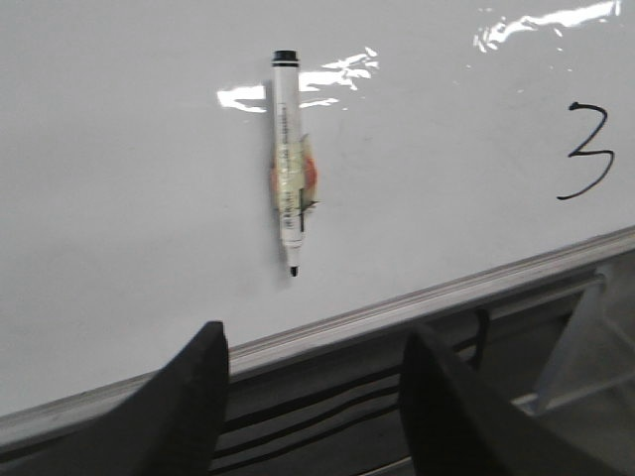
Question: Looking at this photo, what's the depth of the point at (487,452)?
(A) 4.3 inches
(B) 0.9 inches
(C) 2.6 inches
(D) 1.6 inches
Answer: (C) 2.6 inches

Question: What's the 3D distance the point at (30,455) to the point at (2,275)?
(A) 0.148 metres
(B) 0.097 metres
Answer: (A) 0.148 metres

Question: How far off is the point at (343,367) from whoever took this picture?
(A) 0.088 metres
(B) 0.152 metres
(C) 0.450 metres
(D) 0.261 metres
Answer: (C) 0.450 metres

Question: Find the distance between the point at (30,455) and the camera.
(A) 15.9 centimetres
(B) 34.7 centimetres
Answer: (B) 34.7 centimetres

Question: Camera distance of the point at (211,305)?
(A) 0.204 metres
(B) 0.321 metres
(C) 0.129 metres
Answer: (B) 0.321 metres

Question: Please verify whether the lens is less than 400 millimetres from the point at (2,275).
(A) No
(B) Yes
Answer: (B) Yes

